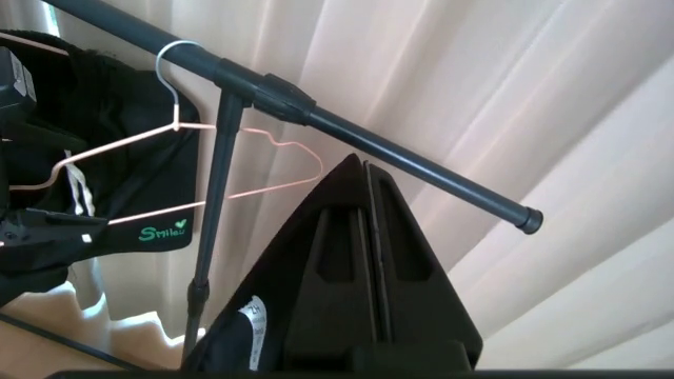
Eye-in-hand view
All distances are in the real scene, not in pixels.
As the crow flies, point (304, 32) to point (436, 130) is 23.1 centimetres.
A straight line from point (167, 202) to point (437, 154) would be 47.6 centimetres long.
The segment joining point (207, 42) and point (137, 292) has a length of 87.8 centimetres.
